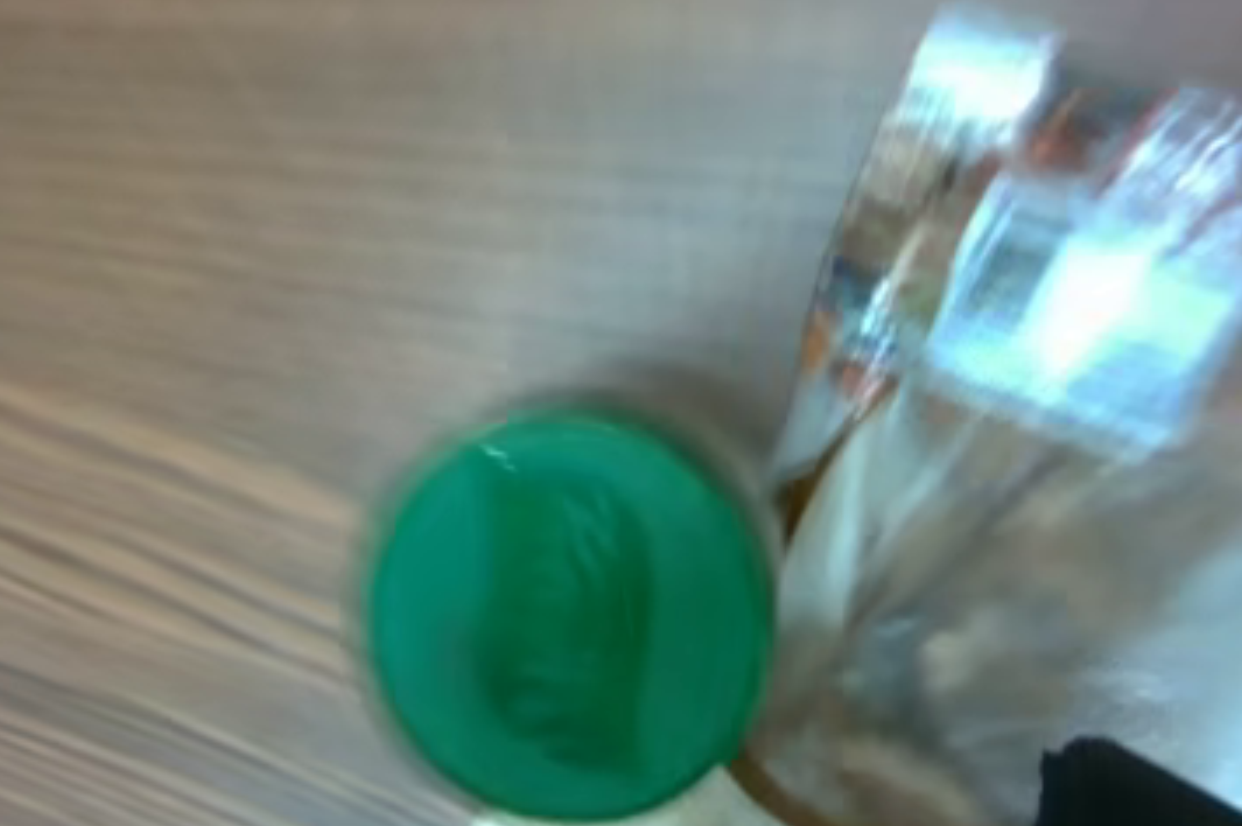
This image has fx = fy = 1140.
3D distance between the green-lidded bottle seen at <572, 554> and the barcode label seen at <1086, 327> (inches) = 4.2
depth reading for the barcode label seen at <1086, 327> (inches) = 8.1
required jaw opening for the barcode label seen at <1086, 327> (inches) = 1.8
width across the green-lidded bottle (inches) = 2.4
